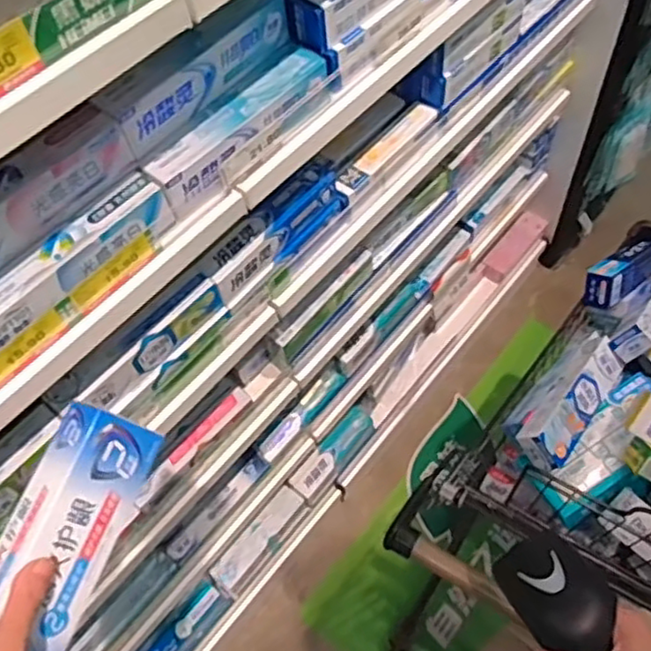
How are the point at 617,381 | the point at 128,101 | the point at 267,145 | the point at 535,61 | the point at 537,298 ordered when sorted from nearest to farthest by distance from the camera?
the point at 128,101, the point at 267,145, the point at 617,381, the point at 535,61, the point at 537,298

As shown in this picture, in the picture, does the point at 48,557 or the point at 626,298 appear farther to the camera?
the point at 626,298

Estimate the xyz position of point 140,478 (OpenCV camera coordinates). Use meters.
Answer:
(-0.132, 0.110, 0.474)

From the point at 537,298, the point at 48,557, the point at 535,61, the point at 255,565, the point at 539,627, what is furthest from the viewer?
the point at 537,298

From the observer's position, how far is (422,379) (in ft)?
5.086

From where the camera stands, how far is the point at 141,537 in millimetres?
971

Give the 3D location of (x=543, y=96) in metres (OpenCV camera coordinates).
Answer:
(0.449, -0.469, 1.307)

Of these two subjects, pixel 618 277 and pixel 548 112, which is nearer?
pixel 618 277

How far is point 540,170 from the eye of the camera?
1.539 metres

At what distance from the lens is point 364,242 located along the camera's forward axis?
3.497 ft

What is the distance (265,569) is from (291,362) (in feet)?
1.771

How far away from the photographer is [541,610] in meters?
0.487

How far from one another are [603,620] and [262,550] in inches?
38.04

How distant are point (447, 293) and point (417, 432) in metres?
0.375

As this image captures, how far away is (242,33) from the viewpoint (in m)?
0.687

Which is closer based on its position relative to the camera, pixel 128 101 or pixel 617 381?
pixel 128 101

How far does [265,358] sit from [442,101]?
0.497m

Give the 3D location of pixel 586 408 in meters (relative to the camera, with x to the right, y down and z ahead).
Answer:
(0.356, 0.113, 0.860)

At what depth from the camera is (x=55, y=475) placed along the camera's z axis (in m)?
0.448

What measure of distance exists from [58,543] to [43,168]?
1.080ft

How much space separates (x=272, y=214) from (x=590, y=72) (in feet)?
2.866

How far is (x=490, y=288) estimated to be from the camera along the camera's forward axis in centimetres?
167.5

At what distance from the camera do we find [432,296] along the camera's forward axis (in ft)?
4.577
